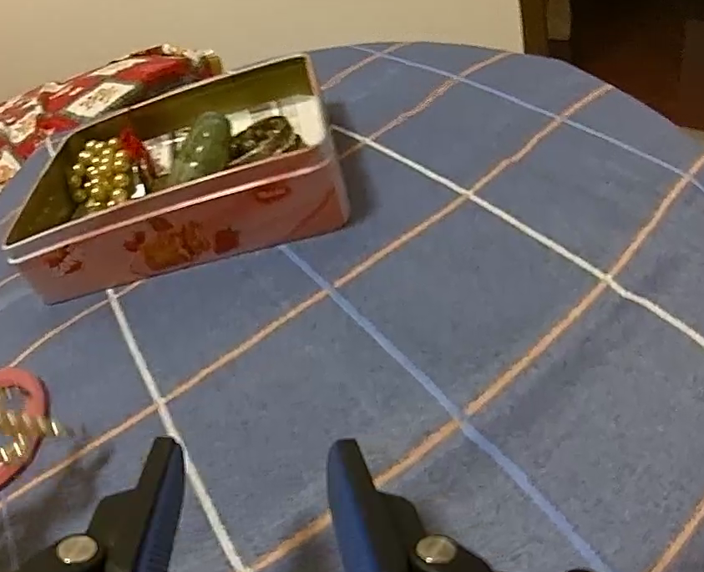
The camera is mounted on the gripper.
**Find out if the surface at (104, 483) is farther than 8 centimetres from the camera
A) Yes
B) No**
A

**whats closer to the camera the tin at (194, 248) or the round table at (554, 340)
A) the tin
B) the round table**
B

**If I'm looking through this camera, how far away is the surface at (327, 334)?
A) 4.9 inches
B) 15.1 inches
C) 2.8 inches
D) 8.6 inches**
D

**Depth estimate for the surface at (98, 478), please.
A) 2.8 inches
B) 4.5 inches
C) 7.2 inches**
C

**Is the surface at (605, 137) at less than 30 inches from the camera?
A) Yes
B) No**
A

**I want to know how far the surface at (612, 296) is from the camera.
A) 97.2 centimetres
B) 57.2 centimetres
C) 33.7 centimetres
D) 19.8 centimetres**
D

